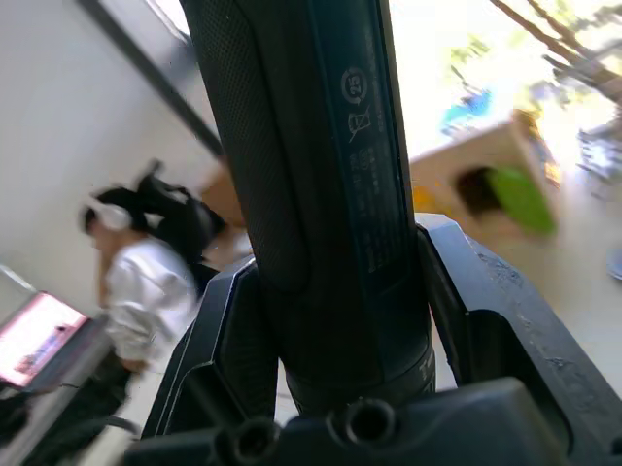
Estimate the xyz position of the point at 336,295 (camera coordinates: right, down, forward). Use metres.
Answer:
(0.005, 0.012, 0.071)

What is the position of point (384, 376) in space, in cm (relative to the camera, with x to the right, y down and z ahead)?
(1.5, 3.1, 7.9)

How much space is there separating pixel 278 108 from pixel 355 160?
0.59 inches

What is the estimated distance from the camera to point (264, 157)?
0.208ft

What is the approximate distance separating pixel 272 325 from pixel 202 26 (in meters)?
0.058

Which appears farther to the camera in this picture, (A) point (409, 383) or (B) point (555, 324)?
(A) point (409, 383)

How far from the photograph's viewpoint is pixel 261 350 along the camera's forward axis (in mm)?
76

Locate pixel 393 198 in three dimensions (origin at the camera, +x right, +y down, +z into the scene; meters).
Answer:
(0.015, -0.006, 0.068)

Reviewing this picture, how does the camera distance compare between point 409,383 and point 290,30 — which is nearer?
point 290,30

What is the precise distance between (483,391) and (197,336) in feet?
0.152

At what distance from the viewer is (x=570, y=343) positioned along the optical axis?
0.054 metres

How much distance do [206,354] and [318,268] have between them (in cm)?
2.4

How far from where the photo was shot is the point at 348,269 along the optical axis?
0.069 meters

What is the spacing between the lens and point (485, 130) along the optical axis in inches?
10.79

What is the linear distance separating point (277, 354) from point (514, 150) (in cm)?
26.2

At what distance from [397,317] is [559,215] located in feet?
0.943

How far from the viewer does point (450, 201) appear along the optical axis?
1.049 feet

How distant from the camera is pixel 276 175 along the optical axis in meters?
0.064

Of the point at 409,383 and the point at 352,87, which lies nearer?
the point at 352,87

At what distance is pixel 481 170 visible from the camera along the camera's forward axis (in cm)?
29.5

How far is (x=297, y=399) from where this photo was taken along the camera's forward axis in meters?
0.089
